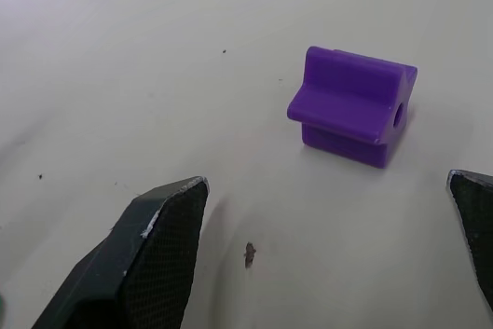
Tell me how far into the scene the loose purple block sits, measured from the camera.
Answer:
0.102 meters
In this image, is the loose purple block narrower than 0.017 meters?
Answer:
no
